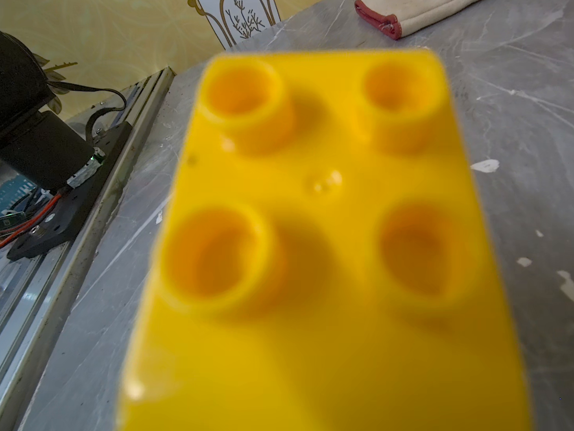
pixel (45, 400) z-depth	6.5 inches
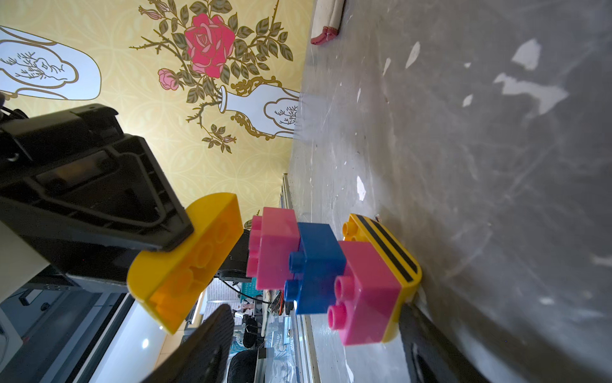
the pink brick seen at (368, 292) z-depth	3.2 inches
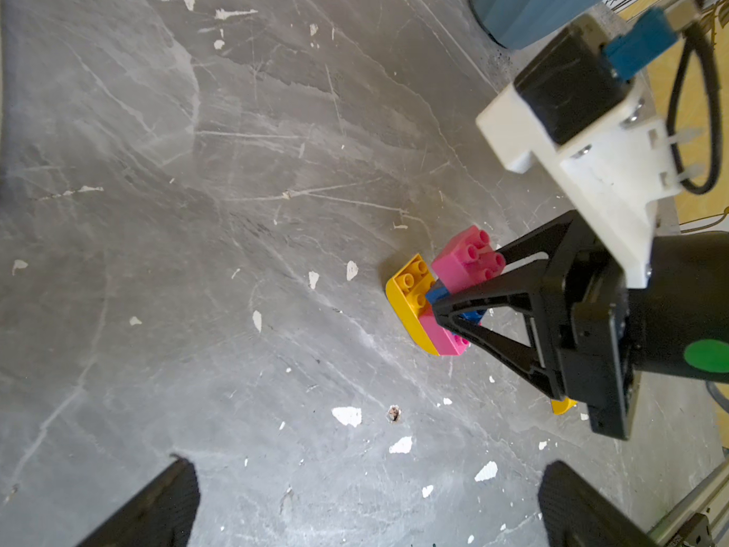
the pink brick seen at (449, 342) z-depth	9.2 inches
